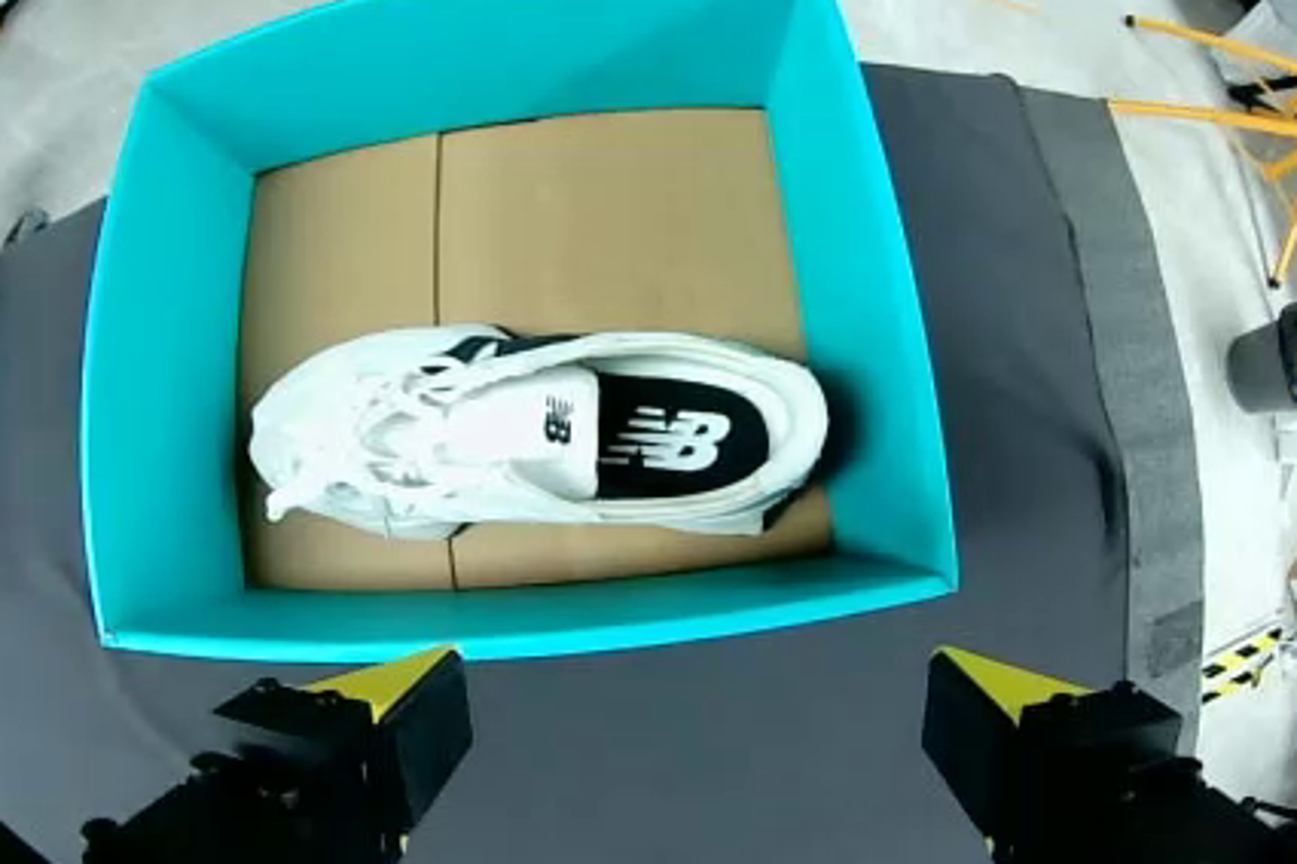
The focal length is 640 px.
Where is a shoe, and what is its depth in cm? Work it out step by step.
Position in the image: (404, 435)
Endpoints: (537, 337), (537, 520)
Apparent span = 520 − 337 = 183 px
Physical span ≈ 7.5 cm
Distance = focal length × physical span / apparent span = 640 × 7.5 / 183 = 26.2 cm
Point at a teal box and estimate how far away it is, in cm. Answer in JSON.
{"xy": [691, 25], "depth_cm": 29.4}
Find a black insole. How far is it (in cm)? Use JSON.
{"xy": [675, 438], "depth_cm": 30.2}
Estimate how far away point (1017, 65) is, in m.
1.309
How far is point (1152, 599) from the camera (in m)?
0.371
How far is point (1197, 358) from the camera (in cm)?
124.9
